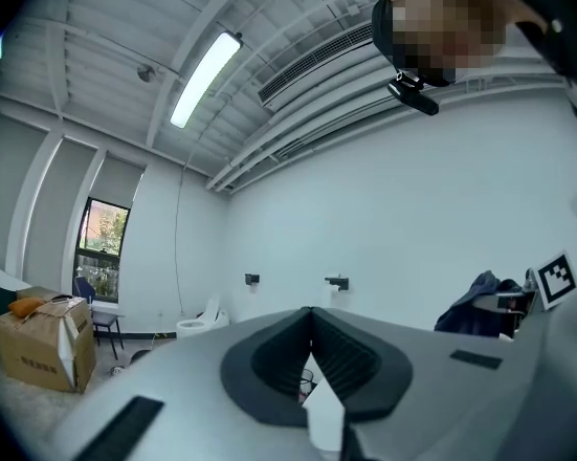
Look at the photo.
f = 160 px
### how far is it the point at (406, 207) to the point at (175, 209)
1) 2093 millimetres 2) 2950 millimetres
2

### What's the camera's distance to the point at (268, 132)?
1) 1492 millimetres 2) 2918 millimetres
1

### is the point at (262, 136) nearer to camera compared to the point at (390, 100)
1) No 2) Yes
1

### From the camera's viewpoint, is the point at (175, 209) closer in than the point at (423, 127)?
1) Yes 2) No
2

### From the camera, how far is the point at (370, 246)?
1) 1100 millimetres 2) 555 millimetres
1

